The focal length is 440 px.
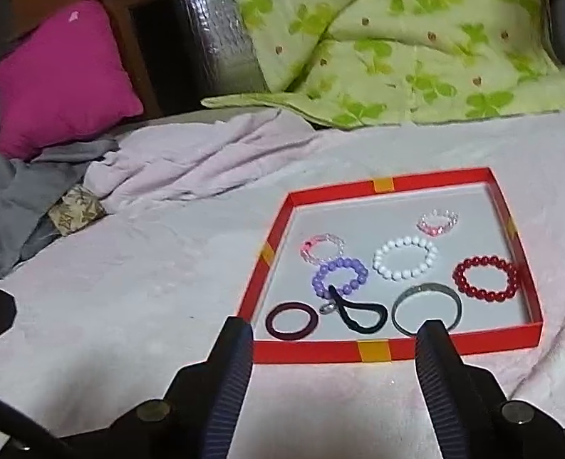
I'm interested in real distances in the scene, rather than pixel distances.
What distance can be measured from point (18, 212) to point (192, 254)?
0.480 m

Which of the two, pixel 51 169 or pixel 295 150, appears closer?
pixel 295 150

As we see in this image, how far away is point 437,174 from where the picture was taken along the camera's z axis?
525 millimetres

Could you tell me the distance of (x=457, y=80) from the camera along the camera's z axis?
827 millimetres

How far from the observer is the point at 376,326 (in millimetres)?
374

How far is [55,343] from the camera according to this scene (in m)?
0.500

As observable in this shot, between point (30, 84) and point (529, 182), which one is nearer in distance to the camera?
point (529, 182)

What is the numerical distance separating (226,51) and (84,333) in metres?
0.946

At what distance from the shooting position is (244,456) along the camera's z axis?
0.313 meters

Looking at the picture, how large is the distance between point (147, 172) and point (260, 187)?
24.8 cm

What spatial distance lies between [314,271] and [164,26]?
102.0 centimetres

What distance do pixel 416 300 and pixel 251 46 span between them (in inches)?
38.76

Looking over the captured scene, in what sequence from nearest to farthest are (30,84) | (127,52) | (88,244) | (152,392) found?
(152,392)
(88,244)
(30,84)
(127,52)

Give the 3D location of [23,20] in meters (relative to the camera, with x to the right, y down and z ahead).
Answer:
(-0.804, -0.613, 1.048)

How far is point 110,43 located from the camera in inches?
37.93

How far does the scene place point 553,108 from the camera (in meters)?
0.671

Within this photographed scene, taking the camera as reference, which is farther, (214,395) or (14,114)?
(14,114)

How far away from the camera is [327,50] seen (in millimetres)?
994

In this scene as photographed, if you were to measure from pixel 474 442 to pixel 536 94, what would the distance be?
804 mm

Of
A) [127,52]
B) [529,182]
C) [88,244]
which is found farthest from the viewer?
[127,52]

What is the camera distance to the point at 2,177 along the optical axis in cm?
83.1

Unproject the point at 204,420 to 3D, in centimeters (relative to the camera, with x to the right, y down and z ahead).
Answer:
(-1.7, 3.9, 8.3)

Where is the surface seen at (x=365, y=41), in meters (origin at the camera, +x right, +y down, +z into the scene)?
(0.187, -0.436, 0.937)
